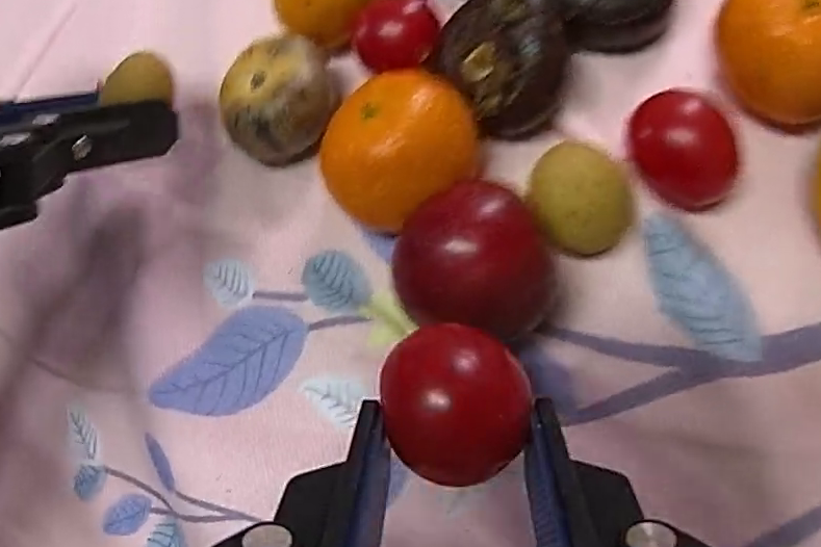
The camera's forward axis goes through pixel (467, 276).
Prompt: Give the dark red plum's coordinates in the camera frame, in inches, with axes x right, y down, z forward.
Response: (0.1, 0.0, 5.7)

